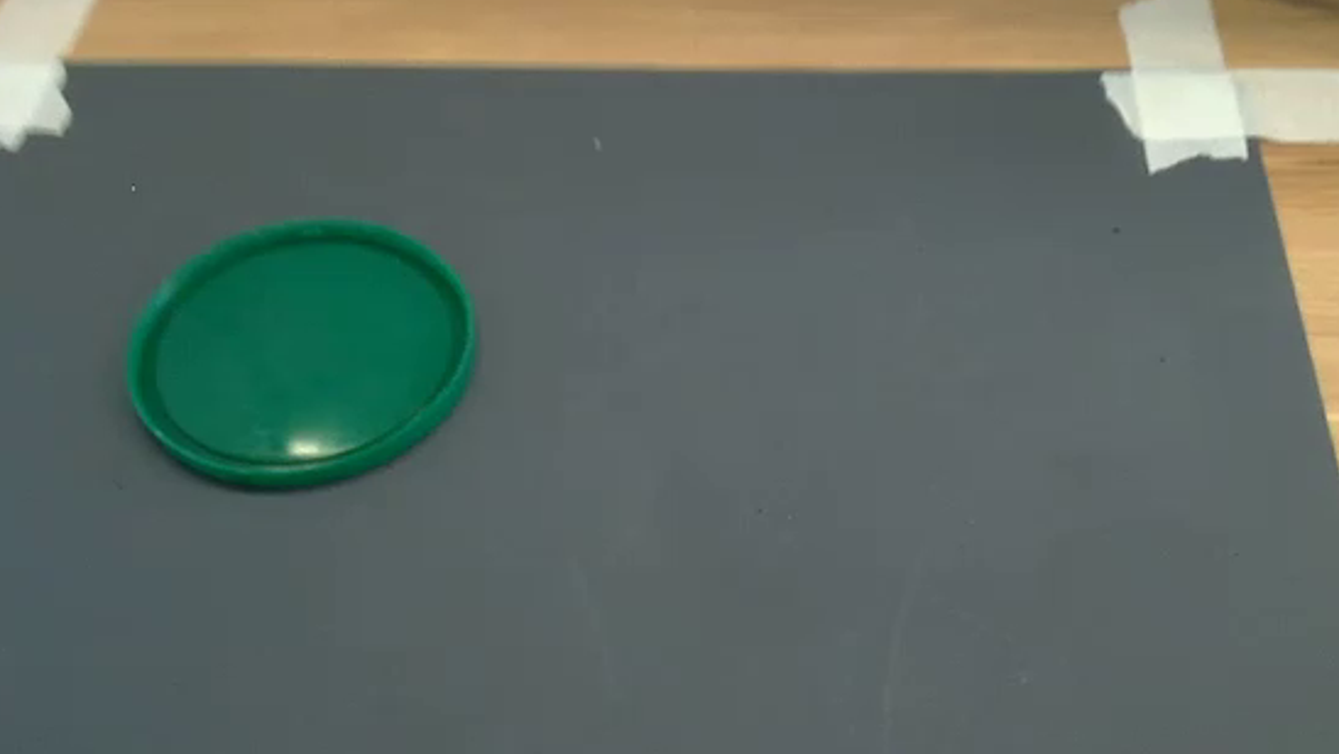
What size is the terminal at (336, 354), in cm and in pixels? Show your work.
Actual size ≈ 8.8 cm
Edge pixels: (128, 354), (476, 354)
Size in pixels = 476 − 128 = 348 px
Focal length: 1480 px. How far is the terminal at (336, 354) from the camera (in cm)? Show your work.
Depth = focal length × actual size ÷ size in pixels = 1480 × 8.8 ÷ 348 = 37.4 cm
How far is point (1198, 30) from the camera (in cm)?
46.7
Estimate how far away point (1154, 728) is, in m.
0.335
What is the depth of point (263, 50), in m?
0.461
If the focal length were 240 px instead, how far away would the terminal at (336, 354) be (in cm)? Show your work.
Depth = focal length × actual size ÷ size in pixels = 240 × 8.8 ÷ 348 = 6.1 cm
